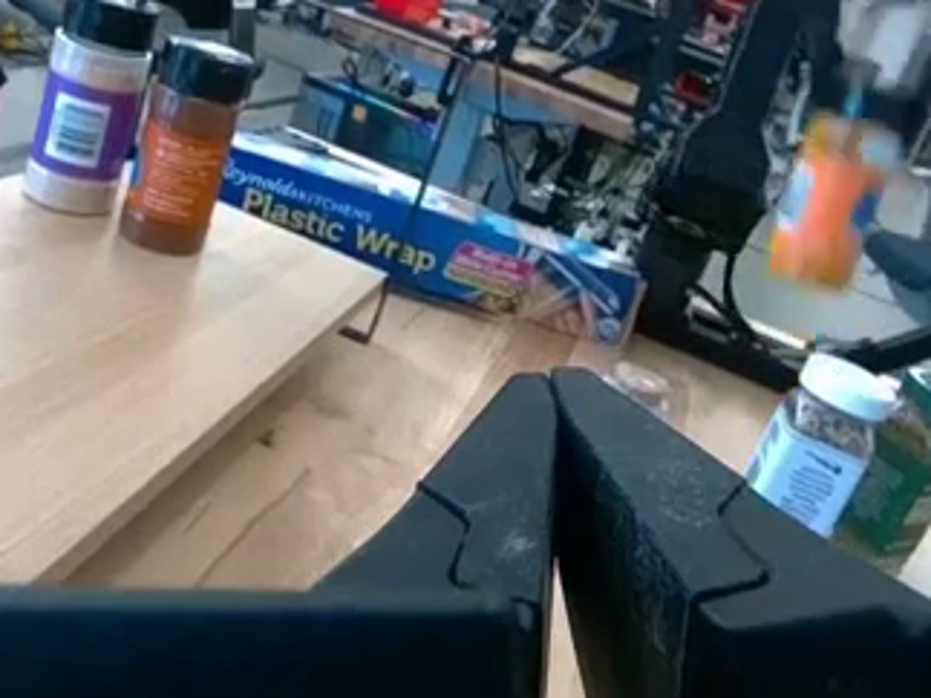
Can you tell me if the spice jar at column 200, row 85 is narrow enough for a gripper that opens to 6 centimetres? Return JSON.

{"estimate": true}

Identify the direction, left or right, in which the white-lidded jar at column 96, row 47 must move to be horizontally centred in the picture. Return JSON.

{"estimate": "right"}

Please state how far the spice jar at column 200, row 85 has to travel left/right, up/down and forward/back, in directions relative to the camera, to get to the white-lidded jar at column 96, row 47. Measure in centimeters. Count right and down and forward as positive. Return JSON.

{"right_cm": -5.2, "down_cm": -1.9, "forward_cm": 0.2}

